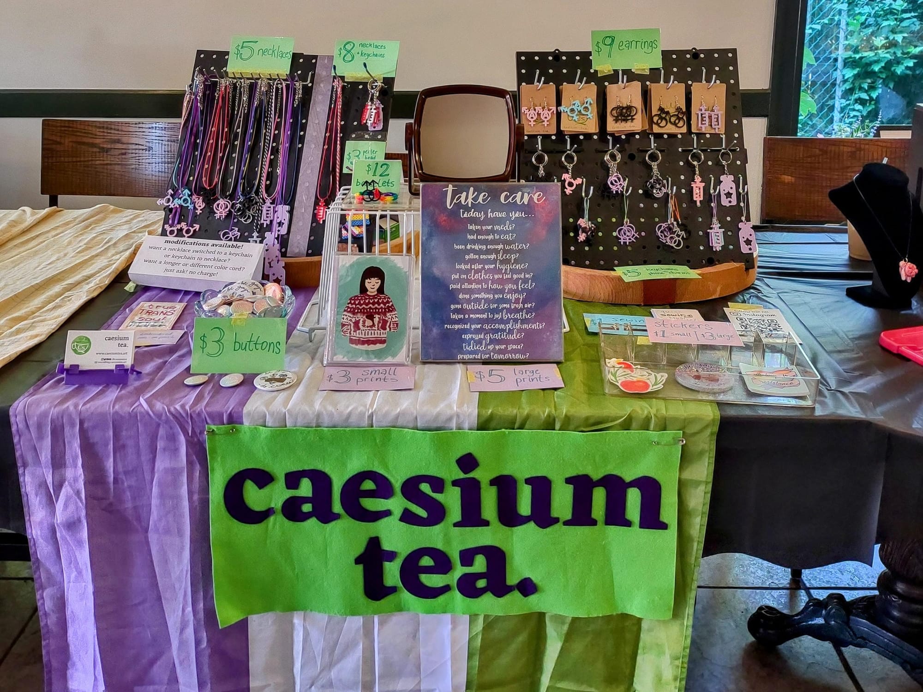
(1) How much does the hanging necklace at (331,150) measure along its longest side? Roughly is fine.
Solution: 23 cm
(2) How wide is the hanging necklace at (331,150), for grasping purposes? Roughly is fine.
Solution: 3 cm
(3) Which is further into the scene, the hanging necklace at (331,150) or the clear acrylic sticker box?
Solution: the hanging necklace
(4) Identify whichever of the small green sticky note at (238,345) and the pink flower necklace at (905,262) lies farther from the camera.
Solution: the pink flower necklace
(5) Estimate the physical length of the clear acrylic sticker box from the picture. Roughly is fine.
Solution: 30 cm
